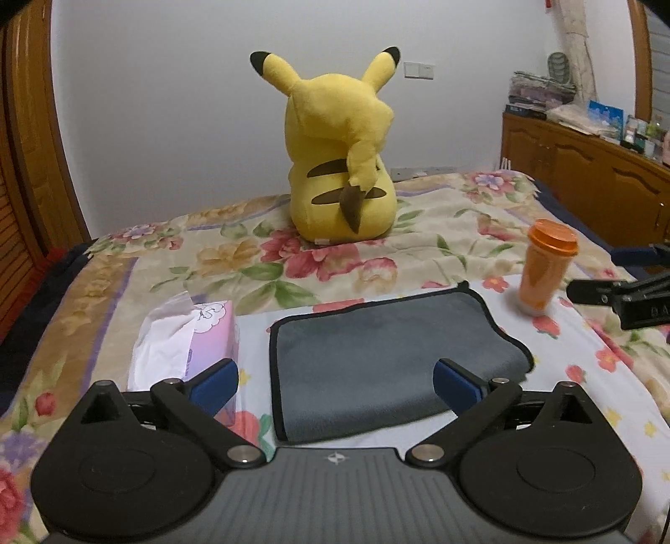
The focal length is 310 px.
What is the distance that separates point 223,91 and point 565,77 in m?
1.99

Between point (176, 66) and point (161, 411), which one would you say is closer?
point (161, 411)

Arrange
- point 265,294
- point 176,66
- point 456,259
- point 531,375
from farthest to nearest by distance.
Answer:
point 176,66 → point 456,259 → point 265,294 → point 531,375

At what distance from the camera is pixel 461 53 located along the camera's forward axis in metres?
1.26

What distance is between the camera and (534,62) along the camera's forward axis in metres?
1.28

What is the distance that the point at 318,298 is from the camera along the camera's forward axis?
0.51m

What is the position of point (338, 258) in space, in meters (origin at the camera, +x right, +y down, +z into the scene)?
(0.000, -0.060, 0.597)

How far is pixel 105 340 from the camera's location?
1.338ft

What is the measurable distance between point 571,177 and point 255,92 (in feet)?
5.27

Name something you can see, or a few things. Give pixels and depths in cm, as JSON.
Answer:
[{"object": "grey towel", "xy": [377, 356], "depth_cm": 35.9}, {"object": "orange lidded cup", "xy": [545, 264], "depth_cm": 36.1}, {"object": "yellow plush toy", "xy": [344, 168], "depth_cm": 57.7}, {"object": "pink tissue box", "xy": [197, 340], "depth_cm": 31.8}]

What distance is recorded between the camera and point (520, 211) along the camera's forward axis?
2.557 feet

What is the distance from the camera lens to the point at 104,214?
136.9 centimetres

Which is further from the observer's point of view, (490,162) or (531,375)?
(490,162)

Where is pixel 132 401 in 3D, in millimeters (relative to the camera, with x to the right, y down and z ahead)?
(-69, 37, 83)

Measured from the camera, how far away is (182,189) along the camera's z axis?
1427 mm

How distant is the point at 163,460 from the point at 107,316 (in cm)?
55.6

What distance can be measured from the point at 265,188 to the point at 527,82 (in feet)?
5.30

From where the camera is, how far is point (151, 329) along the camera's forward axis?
0.31m
